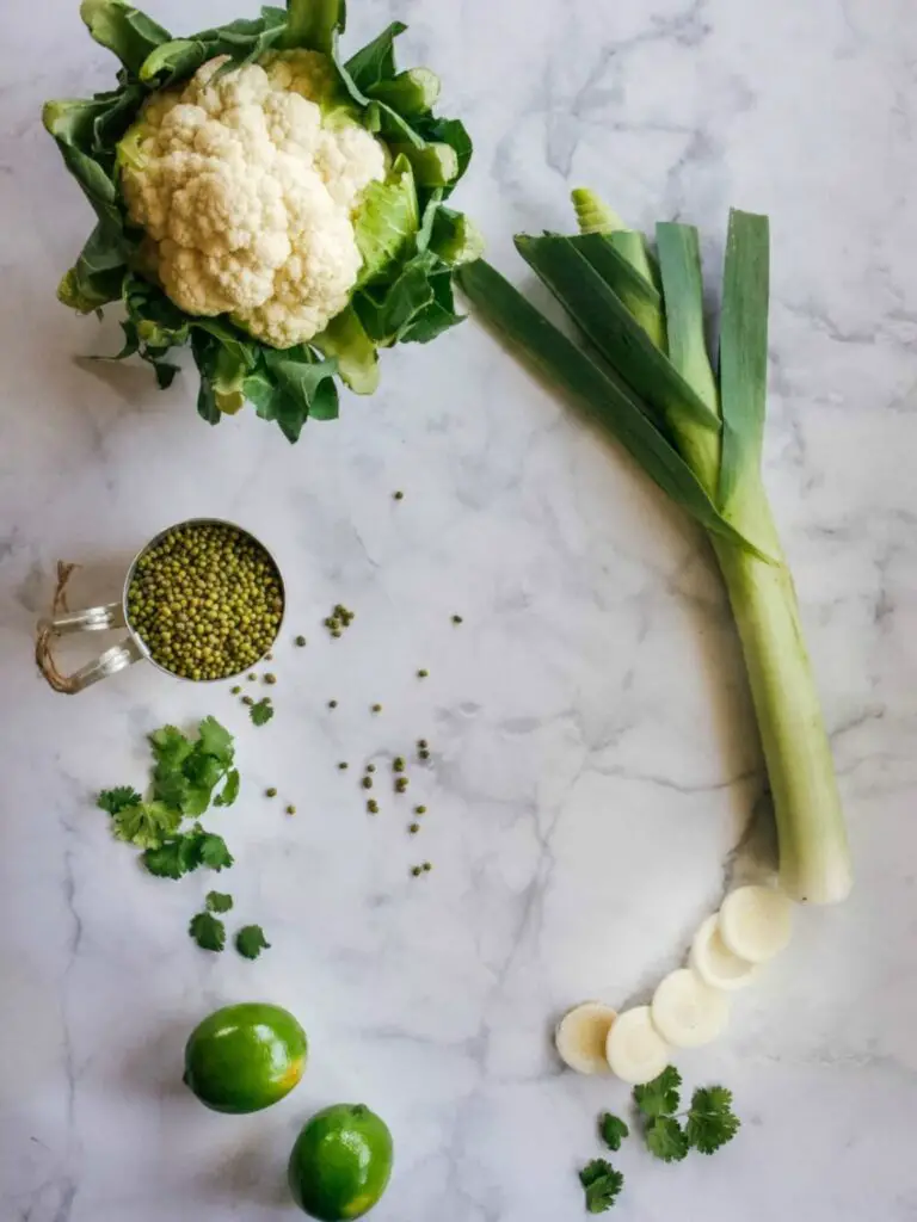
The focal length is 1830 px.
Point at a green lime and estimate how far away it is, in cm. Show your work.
Pixel: (245, 1057)
Opposite edges: (185, 1082), (303, 1031)
Apparent size = √((303 - 185)² + (1082 - 1031)²) = 129 px
Real size ≈ 6.0 cm
Depth = focal length · real size / apparent size = 1830 · 6.0 / 129 = 85.1 cm
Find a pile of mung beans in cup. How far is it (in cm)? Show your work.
Pixel: (205, 600)
Opposite edges: (190, 522), (221, 678)
Apparent size = √((221 - 190)² + (678 - 522)²) = 159 px
Real size ≈ 7.5 cm
Depth = focal length · real size / apparent size = 1830 · 7.5 / 159 = 86.3 cm
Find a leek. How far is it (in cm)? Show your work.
Pixel: (695, 460)
Opposite edges: (582, 191), (847, 895)
Apparent size = √((847 - 582)² + (895 - 191)²) = 752 px
Real size ≈ 36.5 cm
Depth = focal length · real size / apparent size = 1830 · 36.5 / 752 = 88.8 cm
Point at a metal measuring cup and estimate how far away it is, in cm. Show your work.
Pixel: (121, 618)
Opposite edges: (36, 660), (272, 557)
Apparent size = √((272 - 36)² + (660 - 557)²) = 257 px
Real size ≈ 12.0 cm
Depth = focal length · real size / apparent size = 1830 · 12.0 / 257 = 85.4 cm
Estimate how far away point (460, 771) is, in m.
0.912
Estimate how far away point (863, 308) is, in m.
0.929
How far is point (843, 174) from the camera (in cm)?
92.8
